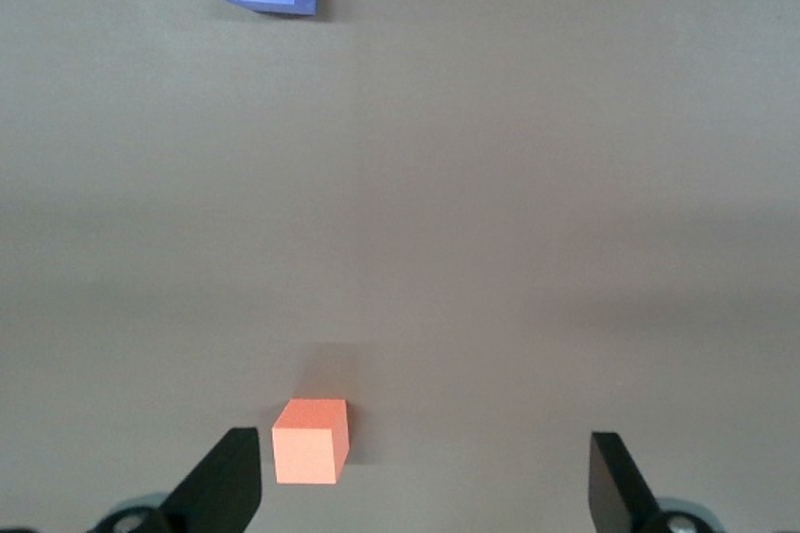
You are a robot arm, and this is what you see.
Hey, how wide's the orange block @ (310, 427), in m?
0.077 m.
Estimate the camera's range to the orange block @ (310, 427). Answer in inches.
21.8 in.
